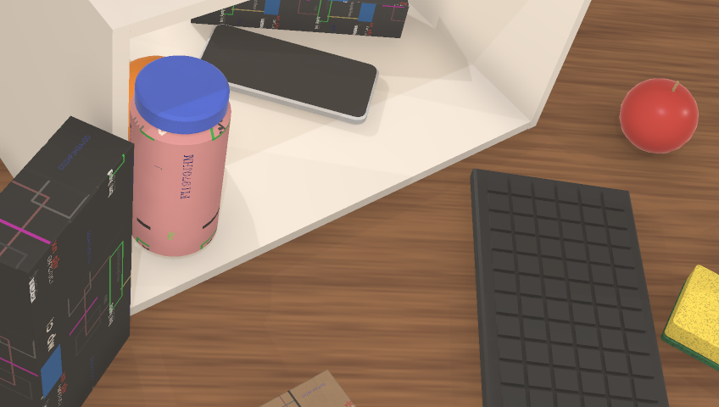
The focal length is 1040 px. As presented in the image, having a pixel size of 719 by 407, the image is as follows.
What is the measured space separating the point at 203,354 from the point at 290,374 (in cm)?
5.9

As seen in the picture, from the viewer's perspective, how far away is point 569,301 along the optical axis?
755mm

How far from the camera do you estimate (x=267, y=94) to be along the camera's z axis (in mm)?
831

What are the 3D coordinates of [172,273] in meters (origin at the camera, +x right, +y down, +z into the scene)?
(-0.128, 0.048, 0.713)

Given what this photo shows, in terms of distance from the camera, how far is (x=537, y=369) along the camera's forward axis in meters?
0.708

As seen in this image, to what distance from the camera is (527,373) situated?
70.5cm

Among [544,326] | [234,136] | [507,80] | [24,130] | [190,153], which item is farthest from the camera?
[507,80]

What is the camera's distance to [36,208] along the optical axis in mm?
506

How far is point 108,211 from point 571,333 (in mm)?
350

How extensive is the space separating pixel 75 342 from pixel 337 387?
0.162 metres

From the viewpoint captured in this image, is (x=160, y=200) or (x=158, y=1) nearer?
(x=158, y=1)

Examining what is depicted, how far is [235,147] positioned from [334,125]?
0.085 metres

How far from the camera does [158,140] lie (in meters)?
0.629

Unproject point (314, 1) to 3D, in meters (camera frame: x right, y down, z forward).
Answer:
(-0.037, -0.170, 0.873)

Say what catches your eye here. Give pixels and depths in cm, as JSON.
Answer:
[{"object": "phone", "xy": [292, 74], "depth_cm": 85.0}, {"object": "jar", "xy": [178, 153], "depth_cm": 63.6}]

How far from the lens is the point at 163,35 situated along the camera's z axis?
0.864 meters

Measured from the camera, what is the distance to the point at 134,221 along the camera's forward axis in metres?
0.705

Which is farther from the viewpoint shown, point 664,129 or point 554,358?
point 664,129
